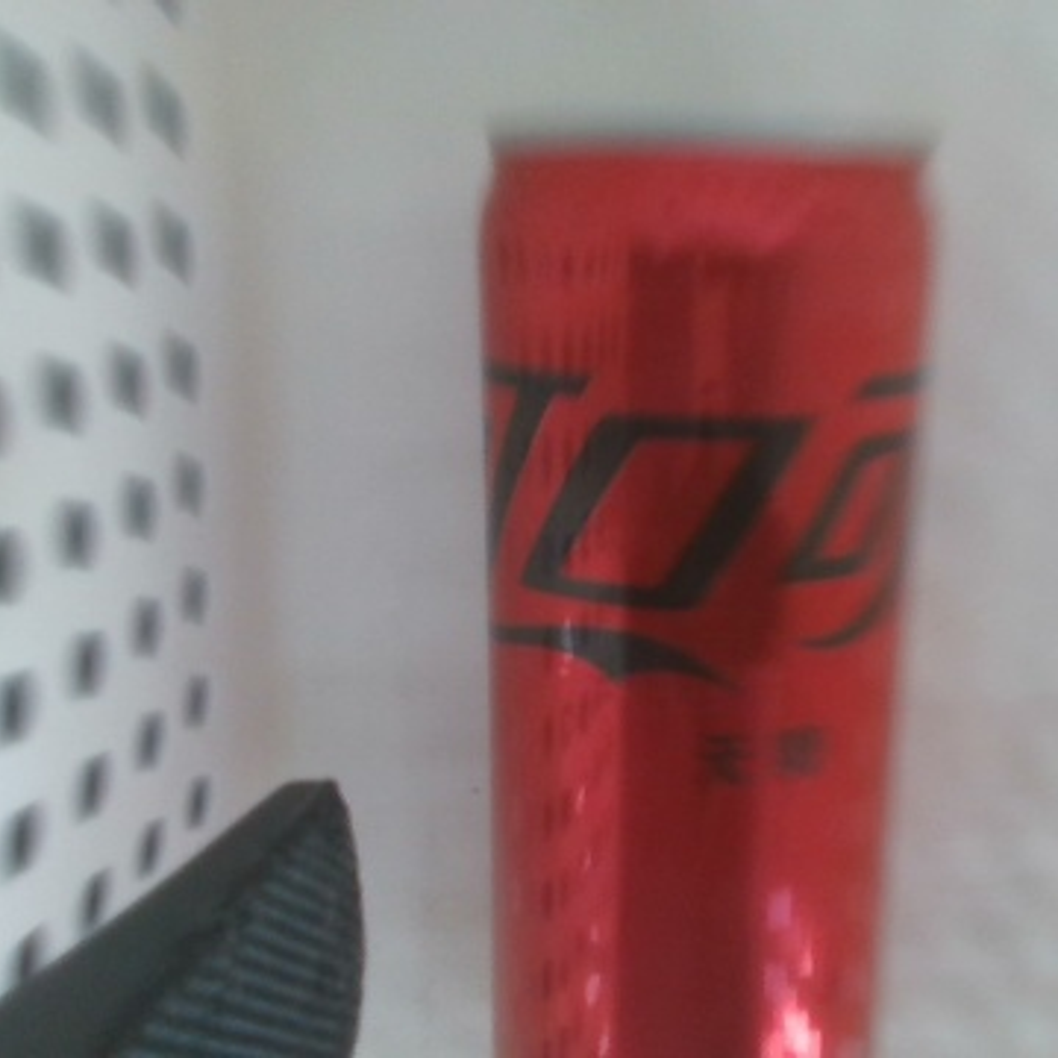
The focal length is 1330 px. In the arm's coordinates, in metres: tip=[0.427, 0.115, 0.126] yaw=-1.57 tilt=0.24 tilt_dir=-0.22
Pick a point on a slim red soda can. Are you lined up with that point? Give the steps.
Slim red soda can: pixel (703, 559)
Where the gripper would land: (740, 727)
Gap right in the picture: about -0.004 m
Gap up in the picture: about 0.022 m
Picture right, in the arm's axes = (cos(yaw), sin(yaw)) = (cos(-1.57), sin(-1.57)) = (0.001, -1.000)
Picture up, in the arm's axes = (-sin(yaw), cos(yaw)) = (1.000, 0.001)
Move = gap right * picture right + gap up * picture up = -0.004 * (0.001, -1.000) + 0.022 * (1.000, 0.001) = (0.022, 0.004) m
Target = tip + move = (0.427, 0.115) + (0.022, 0.004) = (0.449, 0.119) m
Distance to move = sqrt(0.022^2 + 0.004^2) = 0.022 m
Lined up (within 0.02 m)? 0.022 >= 0.02, so no
